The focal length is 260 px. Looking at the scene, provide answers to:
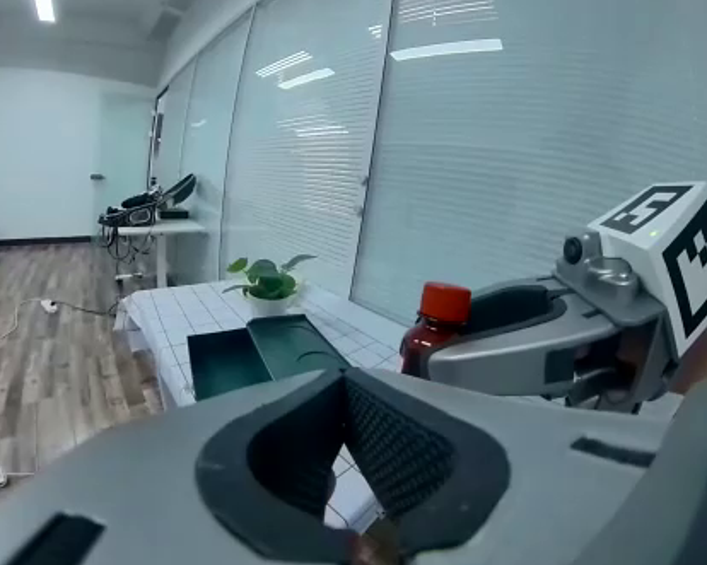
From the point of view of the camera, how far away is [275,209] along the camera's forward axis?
116.3cm

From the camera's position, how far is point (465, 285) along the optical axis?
0.71 m

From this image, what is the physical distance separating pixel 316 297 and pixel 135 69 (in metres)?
4.62

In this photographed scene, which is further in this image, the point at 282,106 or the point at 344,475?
the point at 282,106

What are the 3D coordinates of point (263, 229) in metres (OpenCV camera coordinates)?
(-0.460, -0.266, 1.252)

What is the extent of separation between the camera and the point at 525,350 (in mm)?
113

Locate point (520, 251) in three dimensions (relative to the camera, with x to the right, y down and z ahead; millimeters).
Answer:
(430, -69, 604)

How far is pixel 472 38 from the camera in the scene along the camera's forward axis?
523mm

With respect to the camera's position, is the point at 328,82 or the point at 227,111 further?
the point at 227,111

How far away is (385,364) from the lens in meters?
0.60

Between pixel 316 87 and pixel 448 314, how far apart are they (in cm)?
113.7

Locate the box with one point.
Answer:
(253, 357)

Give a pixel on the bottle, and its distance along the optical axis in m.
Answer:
(432, 326), 0.156 m

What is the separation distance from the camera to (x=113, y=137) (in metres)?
2.47

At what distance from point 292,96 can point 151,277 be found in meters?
2.43

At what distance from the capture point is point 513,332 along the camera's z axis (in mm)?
127

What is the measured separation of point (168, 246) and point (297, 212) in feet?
7.43

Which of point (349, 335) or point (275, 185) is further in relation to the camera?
point (275, 185)

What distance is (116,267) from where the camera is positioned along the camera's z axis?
7.381 feet
